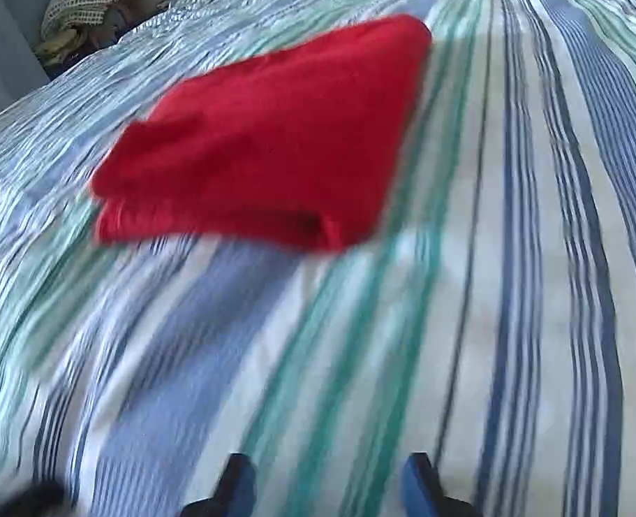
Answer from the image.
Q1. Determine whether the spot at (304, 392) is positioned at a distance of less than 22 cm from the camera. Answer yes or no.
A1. Yes.

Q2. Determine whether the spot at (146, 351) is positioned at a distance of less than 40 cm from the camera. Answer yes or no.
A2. Yes.

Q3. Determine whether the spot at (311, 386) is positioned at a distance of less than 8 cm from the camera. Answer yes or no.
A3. No.

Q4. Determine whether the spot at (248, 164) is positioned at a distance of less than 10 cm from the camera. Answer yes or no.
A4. No.

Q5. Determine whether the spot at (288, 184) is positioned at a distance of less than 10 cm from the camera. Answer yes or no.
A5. No.

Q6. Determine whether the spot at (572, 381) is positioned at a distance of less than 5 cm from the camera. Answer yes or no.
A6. No.

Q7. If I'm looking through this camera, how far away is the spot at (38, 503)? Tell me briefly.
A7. Roughly 13.7 cm from the viewpoint.

